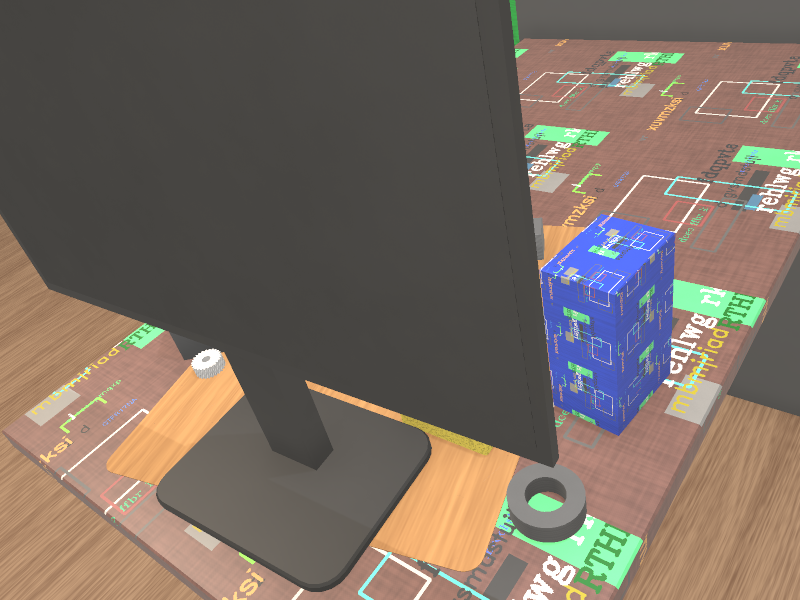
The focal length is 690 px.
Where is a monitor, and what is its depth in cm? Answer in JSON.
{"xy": [293, 237], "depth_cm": 39.2}
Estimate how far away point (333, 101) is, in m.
0.310
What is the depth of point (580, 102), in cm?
111.8
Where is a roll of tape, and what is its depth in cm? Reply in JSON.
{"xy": [549, 521], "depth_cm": 51.2}
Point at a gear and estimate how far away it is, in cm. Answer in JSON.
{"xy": [208, 363], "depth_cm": 75.7}
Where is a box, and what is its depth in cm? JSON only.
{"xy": [609, 319], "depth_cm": 51.0}
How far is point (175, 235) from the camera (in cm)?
46.8
